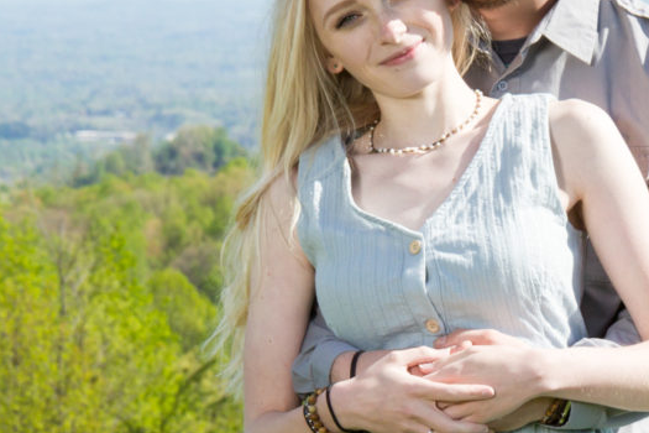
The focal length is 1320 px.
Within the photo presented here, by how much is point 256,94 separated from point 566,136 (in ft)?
2.45

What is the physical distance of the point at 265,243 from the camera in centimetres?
264

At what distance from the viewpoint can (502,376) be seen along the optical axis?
2.26m

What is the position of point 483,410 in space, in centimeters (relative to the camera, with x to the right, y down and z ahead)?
(28, 33, 228)

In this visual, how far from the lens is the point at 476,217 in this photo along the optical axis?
7.85 ft

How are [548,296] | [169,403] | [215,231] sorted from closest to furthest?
[548,296] < [169,403] < [215,231]

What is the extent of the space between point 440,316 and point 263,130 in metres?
0.64

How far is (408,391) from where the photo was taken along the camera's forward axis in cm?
231

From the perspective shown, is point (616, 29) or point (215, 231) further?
point (215, 231)

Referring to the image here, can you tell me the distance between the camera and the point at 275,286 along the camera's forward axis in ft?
8.54

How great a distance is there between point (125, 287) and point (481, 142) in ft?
78.9

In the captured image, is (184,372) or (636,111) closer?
(636,111)

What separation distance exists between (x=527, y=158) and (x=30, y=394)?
63.4 ft

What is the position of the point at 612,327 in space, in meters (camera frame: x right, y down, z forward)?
(0.54, 0.21, 2.43)

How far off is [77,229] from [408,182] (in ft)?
109

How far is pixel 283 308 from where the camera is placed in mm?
2597

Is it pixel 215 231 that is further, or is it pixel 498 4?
pixel 215 231

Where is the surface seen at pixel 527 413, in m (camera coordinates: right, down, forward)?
(0.37, 0.36, 2.37)

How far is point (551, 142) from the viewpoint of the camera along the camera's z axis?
8.07 feet

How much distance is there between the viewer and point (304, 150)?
2714 millimetres

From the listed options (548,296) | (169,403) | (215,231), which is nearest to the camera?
(548,296)

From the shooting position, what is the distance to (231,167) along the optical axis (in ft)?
187

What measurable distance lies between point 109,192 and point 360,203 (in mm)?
54248
